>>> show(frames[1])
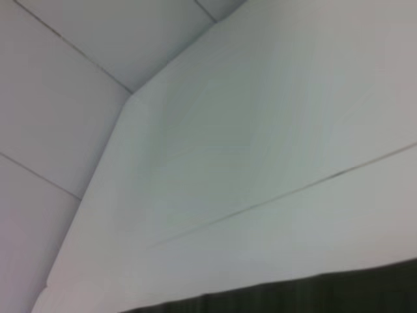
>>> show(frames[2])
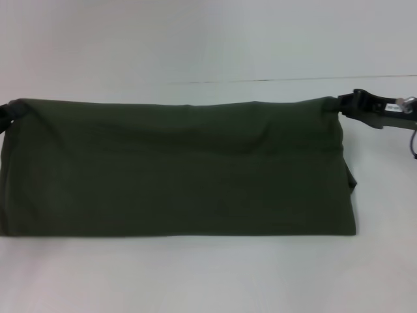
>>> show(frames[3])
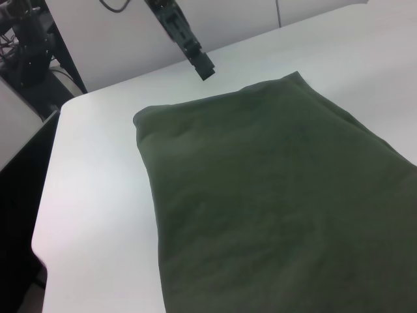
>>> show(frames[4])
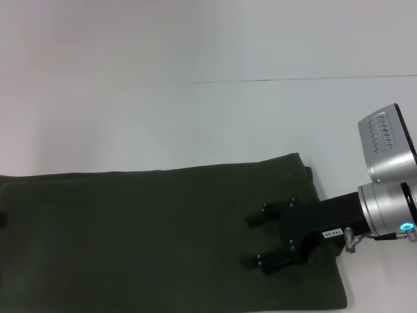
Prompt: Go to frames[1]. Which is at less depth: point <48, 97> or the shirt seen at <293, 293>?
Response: the shirt seen at <293, 293>

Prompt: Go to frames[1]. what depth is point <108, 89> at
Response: about 116.7 cm

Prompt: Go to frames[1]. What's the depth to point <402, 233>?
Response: about 30.0 cm

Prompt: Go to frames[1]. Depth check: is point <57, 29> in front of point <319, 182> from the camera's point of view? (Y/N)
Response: N

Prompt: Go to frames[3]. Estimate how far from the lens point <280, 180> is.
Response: about 37.7 cm

